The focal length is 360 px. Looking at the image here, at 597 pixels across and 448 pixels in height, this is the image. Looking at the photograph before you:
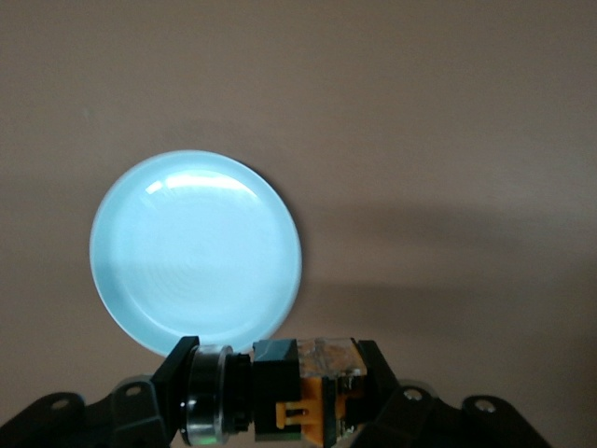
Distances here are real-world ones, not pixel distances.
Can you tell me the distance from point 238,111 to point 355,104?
10.2 cm

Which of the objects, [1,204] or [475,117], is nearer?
[475,117]

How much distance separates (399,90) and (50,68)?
1.005 feet

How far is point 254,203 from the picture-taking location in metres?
0.314

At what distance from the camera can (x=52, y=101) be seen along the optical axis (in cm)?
32.0

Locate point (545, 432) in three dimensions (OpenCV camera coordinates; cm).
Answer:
(22.5, 18.9, 33.1)

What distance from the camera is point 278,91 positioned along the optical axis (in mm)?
311

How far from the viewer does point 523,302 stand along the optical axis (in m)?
0.320

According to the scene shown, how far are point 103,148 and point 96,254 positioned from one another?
0.094 meters

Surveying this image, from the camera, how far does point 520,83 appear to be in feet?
0.989

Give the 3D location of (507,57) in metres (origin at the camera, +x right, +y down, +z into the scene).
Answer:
(0.173, -0.143, 0.300)

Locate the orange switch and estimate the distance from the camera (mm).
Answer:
(303, 392), 126 mm

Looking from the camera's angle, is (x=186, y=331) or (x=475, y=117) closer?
(x=475, y=117)

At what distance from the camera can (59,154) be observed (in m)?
0.324

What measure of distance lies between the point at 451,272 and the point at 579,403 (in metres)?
0.170

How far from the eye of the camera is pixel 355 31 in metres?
0.303

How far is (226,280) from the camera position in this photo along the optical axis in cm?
32.4
